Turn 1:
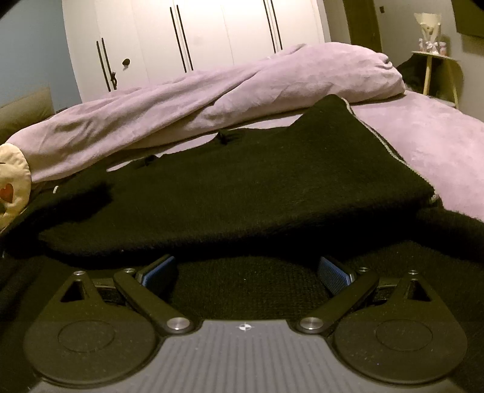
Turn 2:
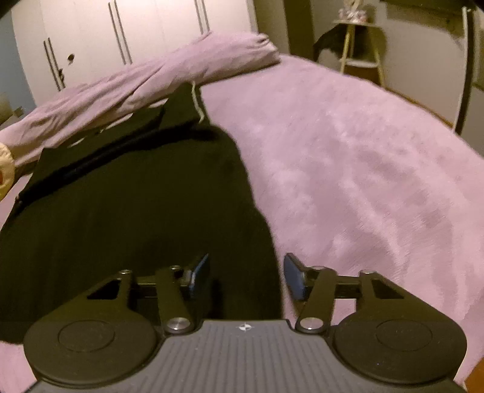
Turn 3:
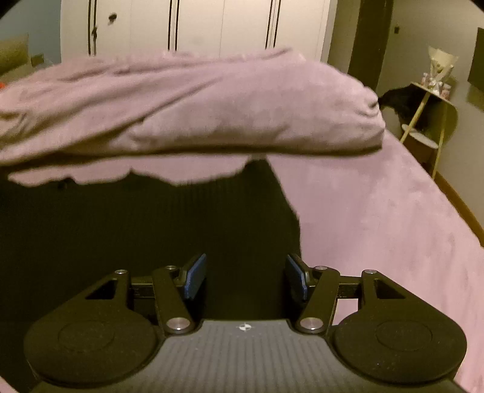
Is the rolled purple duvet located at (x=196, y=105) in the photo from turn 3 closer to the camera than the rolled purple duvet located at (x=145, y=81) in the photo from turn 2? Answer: yep
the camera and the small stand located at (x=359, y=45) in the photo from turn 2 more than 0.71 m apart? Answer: yep
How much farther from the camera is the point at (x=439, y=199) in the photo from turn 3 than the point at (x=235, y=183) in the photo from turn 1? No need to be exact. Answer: 0.13 m
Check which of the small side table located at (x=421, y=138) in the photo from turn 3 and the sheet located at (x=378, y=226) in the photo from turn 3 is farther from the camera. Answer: the small side table
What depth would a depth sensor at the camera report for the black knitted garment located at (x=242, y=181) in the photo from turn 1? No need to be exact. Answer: 0.20 m
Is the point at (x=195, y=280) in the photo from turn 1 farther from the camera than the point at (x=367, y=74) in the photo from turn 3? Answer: nope
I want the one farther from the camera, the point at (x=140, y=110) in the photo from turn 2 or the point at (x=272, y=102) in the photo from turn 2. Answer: the point at (x=140, y=110) in the photo from turn 2
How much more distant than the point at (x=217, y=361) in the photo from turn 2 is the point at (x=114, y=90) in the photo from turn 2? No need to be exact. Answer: 0.56 m
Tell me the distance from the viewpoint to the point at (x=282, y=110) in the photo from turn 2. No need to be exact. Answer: 0.37 m
